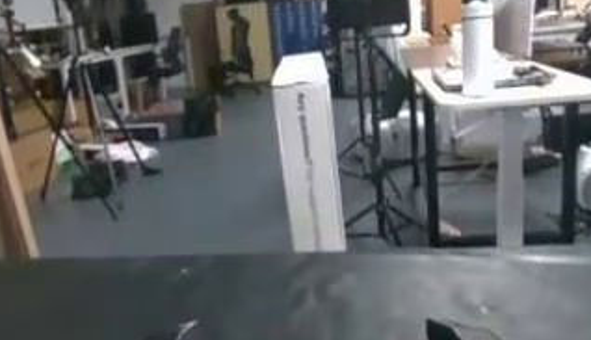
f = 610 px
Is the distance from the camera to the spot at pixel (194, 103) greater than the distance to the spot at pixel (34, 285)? Yes.
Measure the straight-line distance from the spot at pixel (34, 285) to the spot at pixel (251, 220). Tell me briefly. Close to 2.56 m.
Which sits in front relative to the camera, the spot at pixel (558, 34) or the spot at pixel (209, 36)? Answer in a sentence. The spot at pixel (558, 34) is the nearer one.
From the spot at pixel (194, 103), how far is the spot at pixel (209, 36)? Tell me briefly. Roughly 1.94 m.
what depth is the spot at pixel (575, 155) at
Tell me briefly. Roughly 2.20 m.
